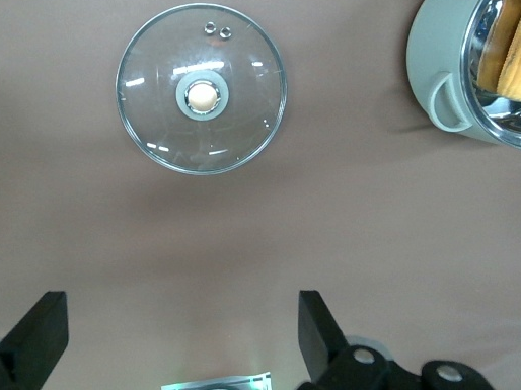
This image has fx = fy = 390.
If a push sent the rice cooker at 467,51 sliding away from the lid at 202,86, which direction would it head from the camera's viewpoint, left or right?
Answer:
Right
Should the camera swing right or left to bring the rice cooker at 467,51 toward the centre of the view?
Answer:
Right
